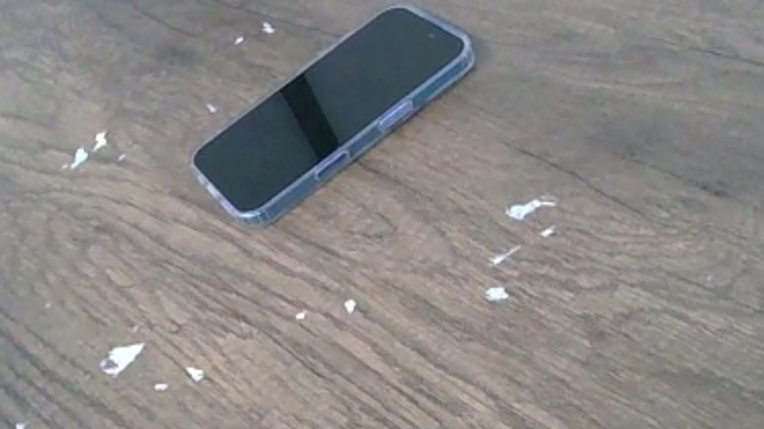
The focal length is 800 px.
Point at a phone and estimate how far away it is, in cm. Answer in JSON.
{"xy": [405, 56], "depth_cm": 41.6}
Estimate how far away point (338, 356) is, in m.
0.34
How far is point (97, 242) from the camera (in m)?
0.43
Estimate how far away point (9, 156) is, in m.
0.51
